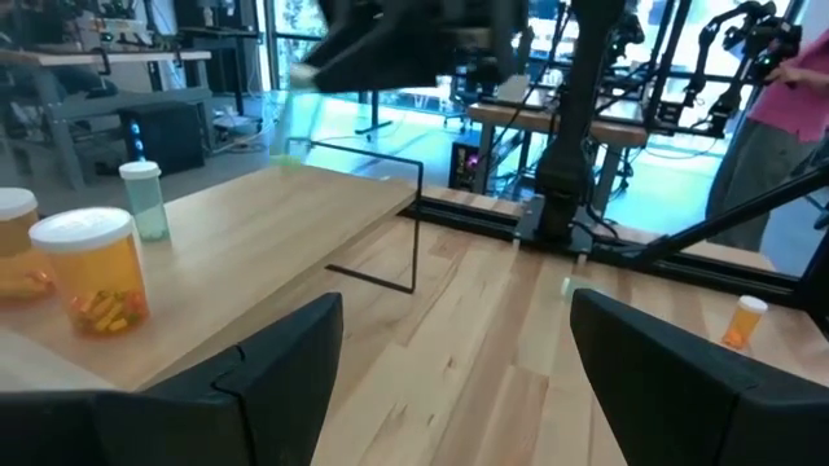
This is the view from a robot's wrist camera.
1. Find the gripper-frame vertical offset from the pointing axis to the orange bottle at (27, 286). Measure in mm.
63 millimeters down
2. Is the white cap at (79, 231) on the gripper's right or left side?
left
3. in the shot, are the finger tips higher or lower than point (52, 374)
higher
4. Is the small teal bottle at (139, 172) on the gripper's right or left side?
left
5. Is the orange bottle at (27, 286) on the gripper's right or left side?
left
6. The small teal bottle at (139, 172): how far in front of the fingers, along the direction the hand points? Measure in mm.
roughly 224 millimeters
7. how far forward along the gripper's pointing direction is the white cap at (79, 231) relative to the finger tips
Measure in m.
roughly 0.110 meters
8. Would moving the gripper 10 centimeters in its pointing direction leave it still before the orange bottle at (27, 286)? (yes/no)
yes
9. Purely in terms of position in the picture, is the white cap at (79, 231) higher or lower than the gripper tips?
higher
